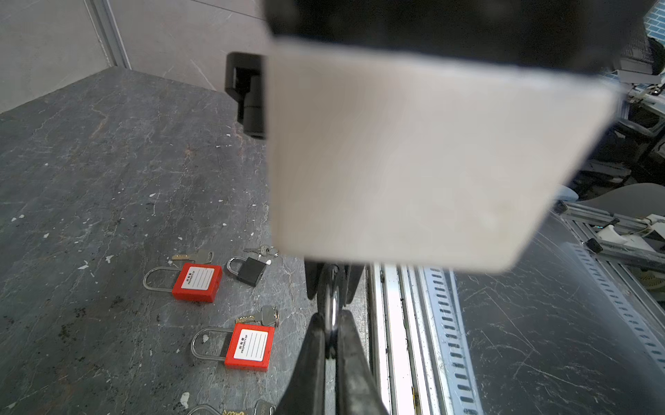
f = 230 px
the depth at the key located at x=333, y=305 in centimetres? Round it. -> 9
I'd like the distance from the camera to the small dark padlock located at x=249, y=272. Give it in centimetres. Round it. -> 32
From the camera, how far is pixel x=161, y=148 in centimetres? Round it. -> 47
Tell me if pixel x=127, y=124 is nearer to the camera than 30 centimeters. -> nope
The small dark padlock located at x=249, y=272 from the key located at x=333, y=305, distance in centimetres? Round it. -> 26
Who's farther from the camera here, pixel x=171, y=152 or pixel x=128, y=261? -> pixel x=171, y=152
